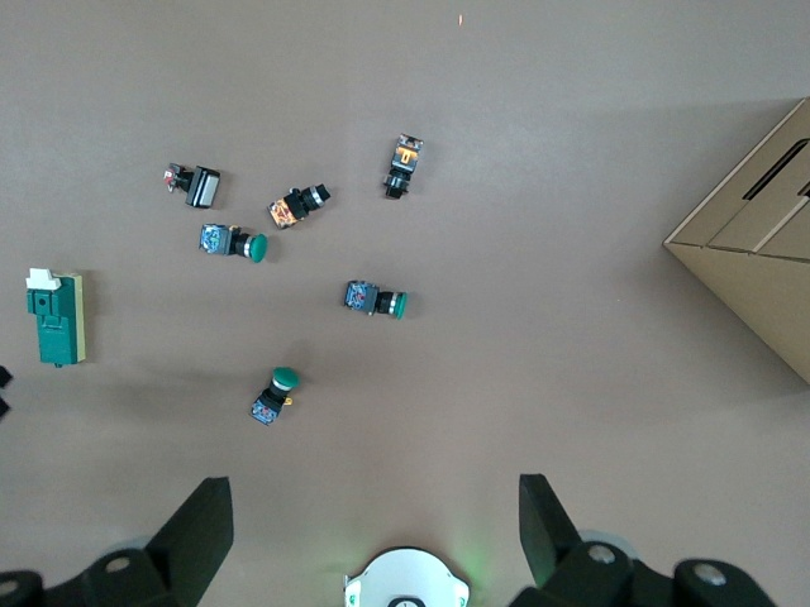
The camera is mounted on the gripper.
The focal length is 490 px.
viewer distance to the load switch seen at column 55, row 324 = 63.9 centimetres.
